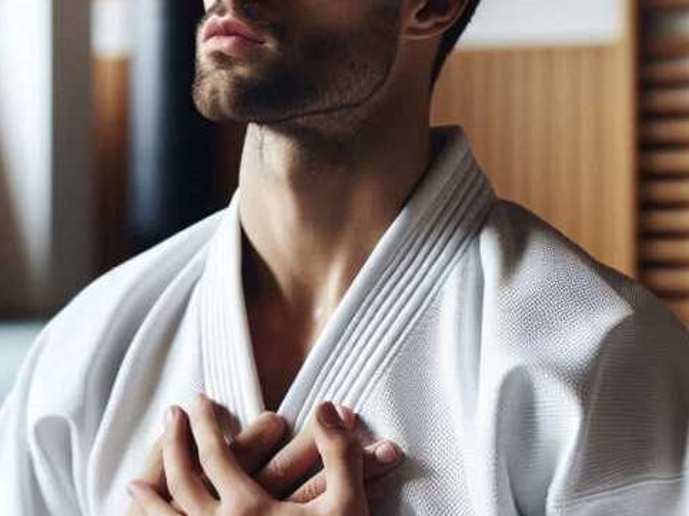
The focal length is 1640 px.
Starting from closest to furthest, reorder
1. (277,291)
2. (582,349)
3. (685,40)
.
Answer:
(582,349) < (277,291) < (685,40)

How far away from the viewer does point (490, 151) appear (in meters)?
11.1

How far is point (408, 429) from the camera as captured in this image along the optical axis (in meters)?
1.32

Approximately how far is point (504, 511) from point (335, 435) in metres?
0.14

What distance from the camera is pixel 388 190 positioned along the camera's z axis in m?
1.43

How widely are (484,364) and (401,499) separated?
0.42ft

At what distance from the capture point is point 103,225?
12.1m

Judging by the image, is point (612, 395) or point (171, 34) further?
point (171, 34)

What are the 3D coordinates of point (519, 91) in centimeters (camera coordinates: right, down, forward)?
(116, -110, 1088)

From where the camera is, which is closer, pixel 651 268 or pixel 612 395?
pixel 612 395

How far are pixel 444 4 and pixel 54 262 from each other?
1001 centimetres

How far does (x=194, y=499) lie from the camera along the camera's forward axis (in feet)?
4.33

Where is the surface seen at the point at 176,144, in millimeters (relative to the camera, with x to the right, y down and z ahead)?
(-1127, -759, 10984)

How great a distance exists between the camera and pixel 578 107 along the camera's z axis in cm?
1079

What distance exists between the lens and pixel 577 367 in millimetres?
1268

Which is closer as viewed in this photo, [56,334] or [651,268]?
[56,334]

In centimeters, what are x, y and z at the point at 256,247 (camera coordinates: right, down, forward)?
(-8, -1, 150)

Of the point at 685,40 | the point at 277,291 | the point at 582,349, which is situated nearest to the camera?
the point at 582,349

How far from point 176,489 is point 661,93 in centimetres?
956

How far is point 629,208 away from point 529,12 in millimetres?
1432

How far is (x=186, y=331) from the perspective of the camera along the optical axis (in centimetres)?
148

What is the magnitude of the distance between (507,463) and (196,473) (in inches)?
10.1

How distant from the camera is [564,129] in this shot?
35.6 ft
